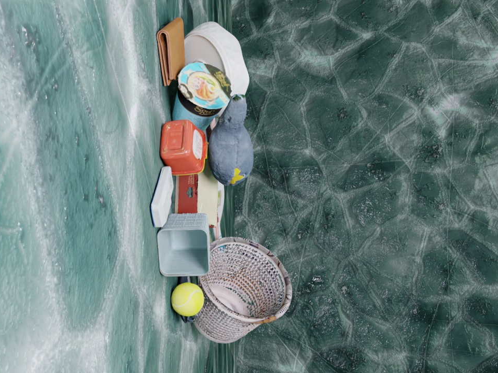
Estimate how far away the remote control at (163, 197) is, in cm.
84.0
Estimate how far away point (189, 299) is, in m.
0.91
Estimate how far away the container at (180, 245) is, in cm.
88.4
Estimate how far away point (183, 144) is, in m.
0.86
